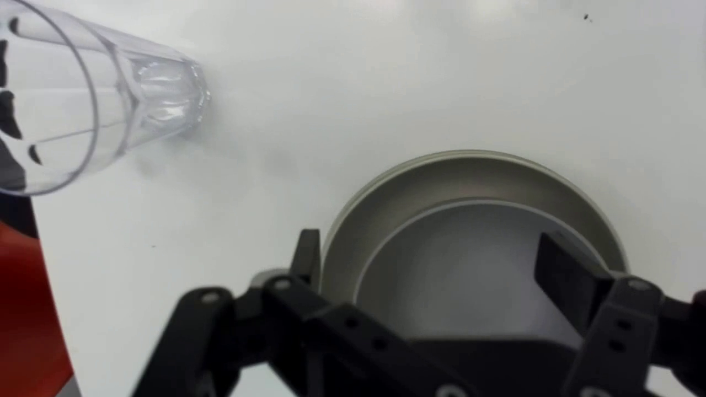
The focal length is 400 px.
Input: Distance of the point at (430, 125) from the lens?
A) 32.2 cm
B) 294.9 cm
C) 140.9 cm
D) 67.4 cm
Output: A)
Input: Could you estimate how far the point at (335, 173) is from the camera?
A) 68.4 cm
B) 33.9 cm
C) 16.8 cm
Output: B)
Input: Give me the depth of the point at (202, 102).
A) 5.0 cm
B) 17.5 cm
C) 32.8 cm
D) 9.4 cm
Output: C)
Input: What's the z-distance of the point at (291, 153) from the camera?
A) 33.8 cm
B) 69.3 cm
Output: A)
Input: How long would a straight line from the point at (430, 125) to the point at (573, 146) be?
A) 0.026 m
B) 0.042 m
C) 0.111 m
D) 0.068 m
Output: C)
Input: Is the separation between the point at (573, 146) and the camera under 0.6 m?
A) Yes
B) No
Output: A)
